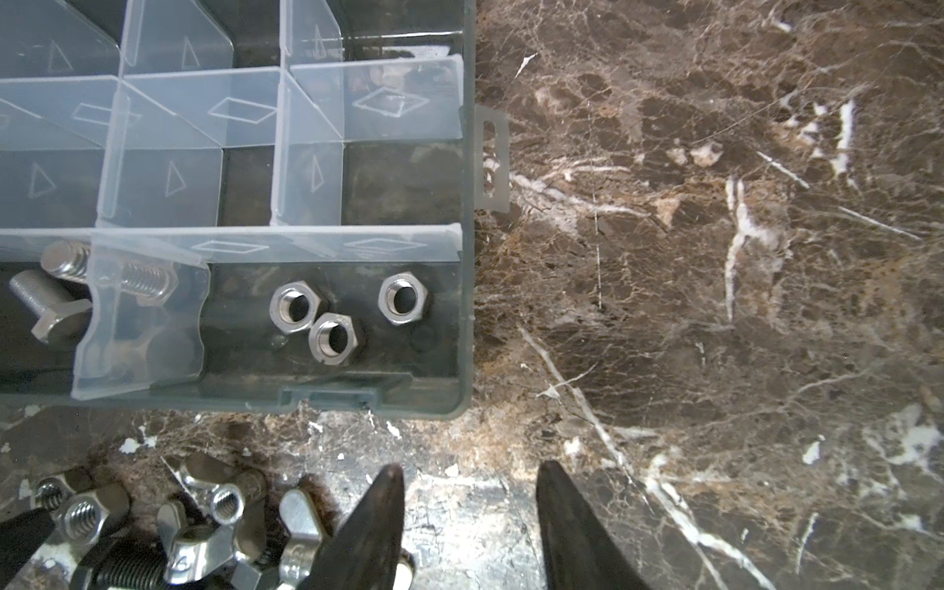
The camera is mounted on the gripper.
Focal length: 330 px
Would pushing the silver screw at pixel x=145, y=281 away from the hex nut at pixel x=293, y=293 send it rightward in this image? Return JSON. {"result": "no"}
Trimming one side off the image so that the silver screw at pixel x=145, y=281 stays in, which side goes, the left or right? Return JSON. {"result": "right"}
